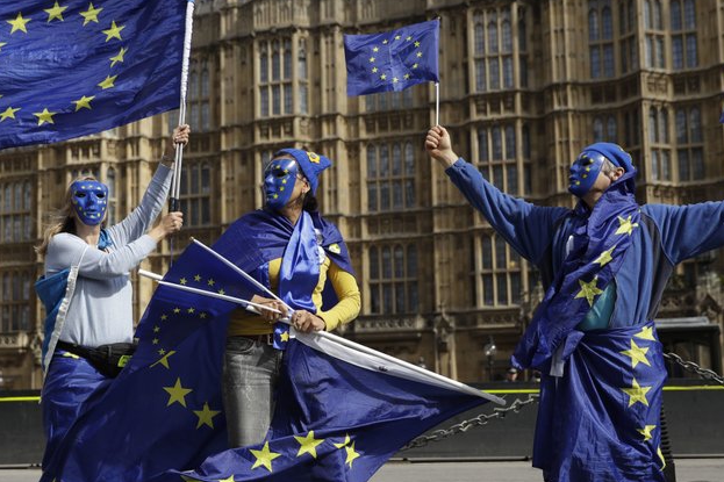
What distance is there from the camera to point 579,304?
4.87 meters

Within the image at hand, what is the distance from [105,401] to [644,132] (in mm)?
27848

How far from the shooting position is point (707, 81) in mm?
31447

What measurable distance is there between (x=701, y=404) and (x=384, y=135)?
21.1 meters

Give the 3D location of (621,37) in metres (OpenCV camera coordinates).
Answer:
(7.79, -6.13, 32.43)

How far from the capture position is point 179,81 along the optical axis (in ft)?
18.9

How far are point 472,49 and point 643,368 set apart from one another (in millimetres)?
29716

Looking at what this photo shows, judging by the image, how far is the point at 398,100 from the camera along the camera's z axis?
115 feet

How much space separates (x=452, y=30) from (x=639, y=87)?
641 centimetres

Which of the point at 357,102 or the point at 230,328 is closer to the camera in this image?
the point at 230,328

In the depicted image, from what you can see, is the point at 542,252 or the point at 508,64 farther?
the point at 508,64

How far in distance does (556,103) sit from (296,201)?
92.3ft

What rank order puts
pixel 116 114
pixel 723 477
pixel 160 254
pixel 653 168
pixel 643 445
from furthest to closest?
pixel 160 254
pixel 653 168
pixel 723 477
pixel 116 114
pixel 643 445

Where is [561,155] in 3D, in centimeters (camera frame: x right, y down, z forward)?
(601, -259, 3223)

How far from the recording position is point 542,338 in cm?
485

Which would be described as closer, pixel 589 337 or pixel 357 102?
pixel 589 337

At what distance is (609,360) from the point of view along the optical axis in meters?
4.83

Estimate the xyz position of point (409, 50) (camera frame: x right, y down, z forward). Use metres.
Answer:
(0.37, -1.51, 8.41)

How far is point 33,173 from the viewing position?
3910 centimetres

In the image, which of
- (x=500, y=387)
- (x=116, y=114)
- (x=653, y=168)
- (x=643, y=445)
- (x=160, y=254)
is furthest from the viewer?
(x=160, y=254)

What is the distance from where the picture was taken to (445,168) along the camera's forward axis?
5664mm

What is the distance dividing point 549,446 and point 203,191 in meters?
32.7

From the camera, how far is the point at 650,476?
4735 millimetres
